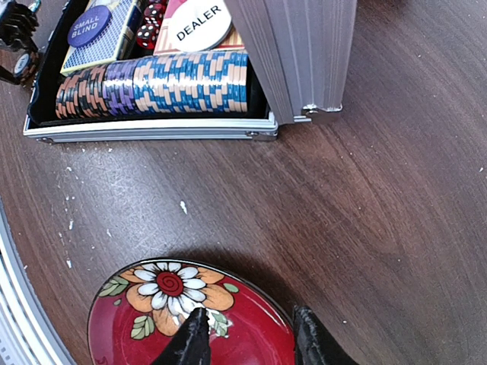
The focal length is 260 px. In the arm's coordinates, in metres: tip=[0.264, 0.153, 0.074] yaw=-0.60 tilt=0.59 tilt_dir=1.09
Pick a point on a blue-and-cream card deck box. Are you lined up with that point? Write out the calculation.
Blue-and-cream card deck box: pixel (109, 47)
Where the gripper would land: (257, 290)
Offset right in the image ≈ -0.112 m
Offset up in the image ≈ 0.171 m
Image right, in the arm's axes = (cos(yaw), sin(yaw)) = (cos(-0.60), sin(-0.60)) = (0.825, -0.565)
Image up, in the arm's axes = (-sin(yaw), cos(yaw)) = (0.565, 0.825)
Move = offset right · image right + offset up · image up = -0.112 · (0.825, -0.565) + 0.171 · (0.565, 0.825) = (0.004, 0.204) m
Goal = tip + move = (0.264, 0.153) + (0.004, 0.204) = (0.268, 0.357) m
Distance to move = √(0.004² + 0.204²) = 0.204 m
Lined up (within 0.02 m)? 0.204 ≥ 0.02, so no
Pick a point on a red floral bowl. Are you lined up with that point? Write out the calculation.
Red floral bowl: pixel (142, 304)
Where the gripper would land: (257, 290)
Offset right in the image ≈ -0.080 m
Offset up in the image ≈ -0.018 m
Image right, in the arm's axes = (cos(yaw), sin(yaw)) = (cos(-0.60), sin(-0.60)) = (0.825, -0.565)
Image up, in the arm's axes = (-sin(yaw), cos(yaw)) = (0.565, 0.825)
Move = offset right · image right + offset up · image up = -0.080 · (0.825, -0.565) + (-0.018) · (0.565, 0.825) = (-0.076, 0.030) m
Goal = tip + move = (0.264, 0.153) + (-0.076, 0.030) = (0.188, 0.183) m
Distance to move = √((-0.076)² + 0.030²) = 0.082 m
Lined up (within 0.02 m)? 0.082 ≥ 0.02, so no
